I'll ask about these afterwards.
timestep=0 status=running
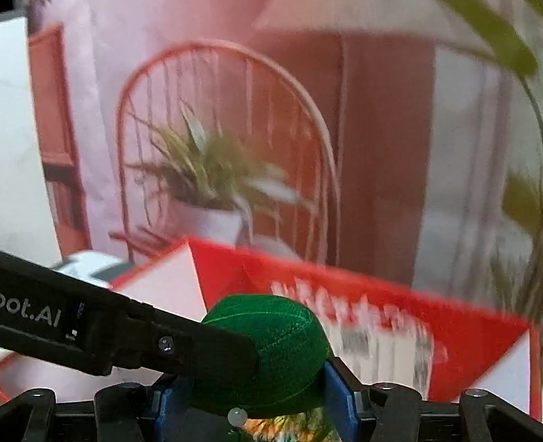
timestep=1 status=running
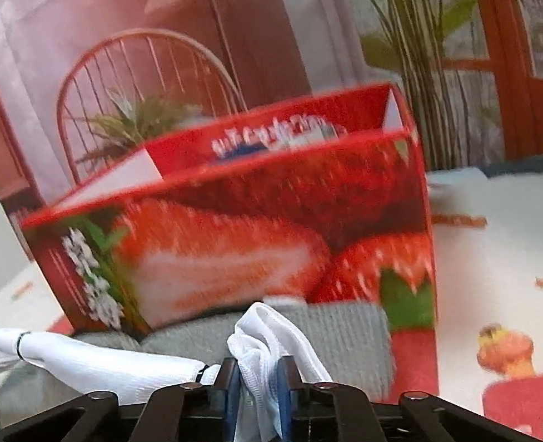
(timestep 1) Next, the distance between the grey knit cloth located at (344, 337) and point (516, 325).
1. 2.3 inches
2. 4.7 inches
2
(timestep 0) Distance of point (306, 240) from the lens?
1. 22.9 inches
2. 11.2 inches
1
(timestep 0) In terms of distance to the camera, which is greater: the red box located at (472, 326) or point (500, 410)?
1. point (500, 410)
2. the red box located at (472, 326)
2
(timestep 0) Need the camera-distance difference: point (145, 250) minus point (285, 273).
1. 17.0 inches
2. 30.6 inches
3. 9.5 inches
1
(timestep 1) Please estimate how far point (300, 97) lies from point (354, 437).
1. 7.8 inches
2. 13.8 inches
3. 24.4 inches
3
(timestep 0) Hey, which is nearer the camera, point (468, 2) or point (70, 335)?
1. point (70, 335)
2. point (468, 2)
1
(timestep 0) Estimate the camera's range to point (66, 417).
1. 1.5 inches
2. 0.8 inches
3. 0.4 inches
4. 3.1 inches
4
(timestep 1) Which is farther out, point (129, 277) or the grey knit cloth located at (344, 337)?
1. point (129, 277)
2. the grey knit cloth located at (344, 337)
1
